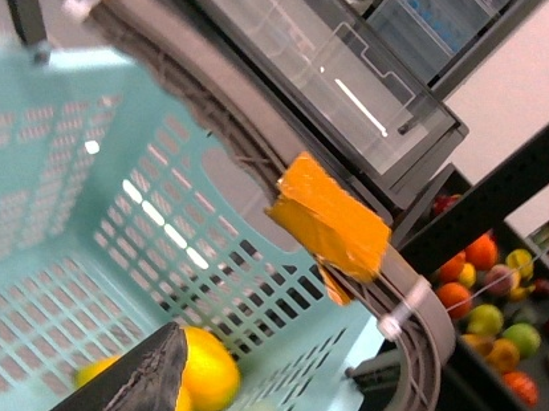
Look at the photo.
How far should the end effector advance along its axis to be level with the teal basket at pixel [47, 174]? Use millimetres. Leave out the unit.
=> 282
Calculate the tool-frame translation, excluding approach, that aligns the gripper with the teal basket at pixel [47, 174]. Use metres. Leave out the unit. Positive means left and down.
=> (0.233, 0.088)
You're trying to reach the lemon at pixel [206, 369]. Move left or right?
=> left
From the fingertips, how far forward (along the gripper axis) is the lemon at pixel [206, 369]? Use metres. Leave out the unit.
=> 0.236
